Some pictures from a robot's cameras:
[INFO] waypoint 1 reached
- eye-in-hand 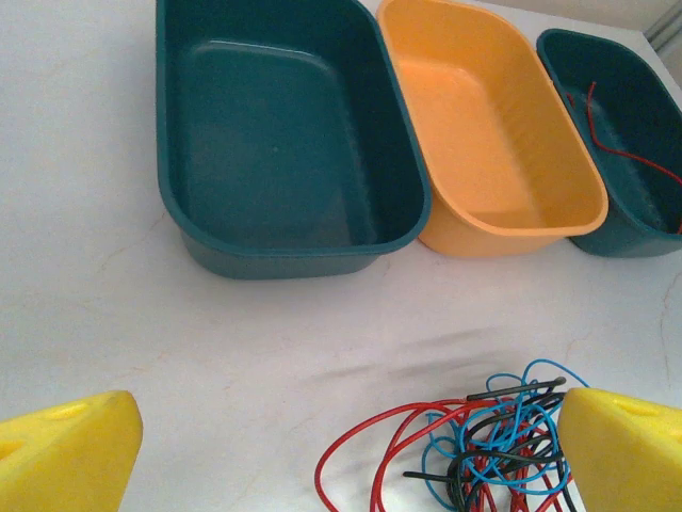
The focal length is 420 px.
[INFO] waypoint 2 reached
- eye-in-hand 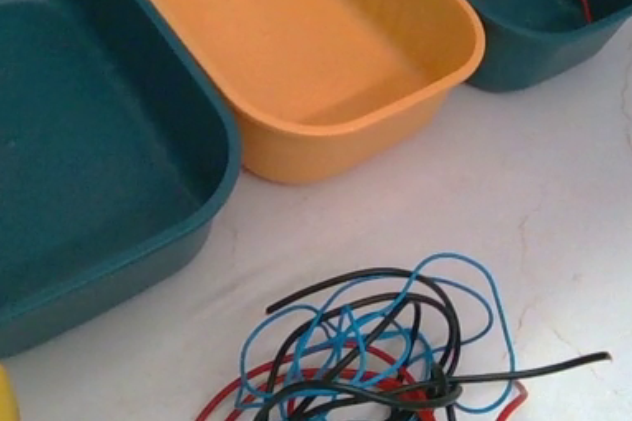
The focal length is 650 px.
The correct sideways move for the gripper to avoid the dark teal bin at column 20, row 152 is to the right.
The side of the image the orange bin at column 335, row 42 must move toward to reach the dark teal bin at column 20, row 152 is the left.
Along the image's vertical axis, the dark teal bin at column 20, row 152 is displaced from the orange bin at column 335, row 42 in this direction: down.
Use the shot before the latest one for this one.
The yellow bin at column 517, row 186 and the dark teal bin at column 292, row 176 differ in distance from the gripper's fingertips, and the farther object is the yellow bin.
